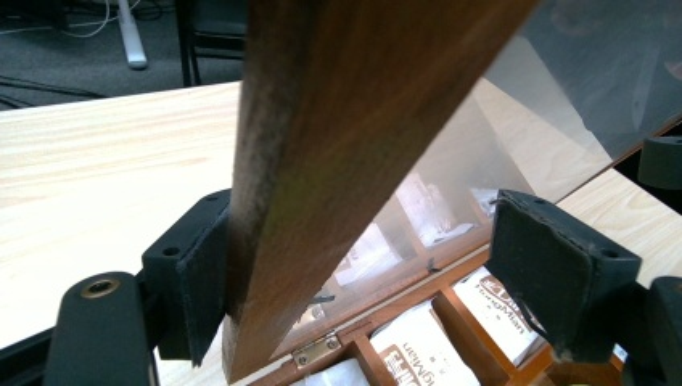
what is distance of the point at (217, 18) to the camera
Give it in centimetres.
95.8 cm.

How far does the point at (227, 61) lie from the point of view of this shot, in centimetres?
Around 158.4 cm.

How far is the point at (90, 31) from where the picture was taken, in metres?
1.519 m from the camera.

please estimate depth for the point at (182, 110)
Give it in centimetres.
35.2 cm from the camera.

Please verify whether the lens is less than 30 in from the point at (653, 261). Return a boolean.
True

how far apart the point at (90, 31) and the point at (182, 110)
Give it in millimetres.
~1622 mm

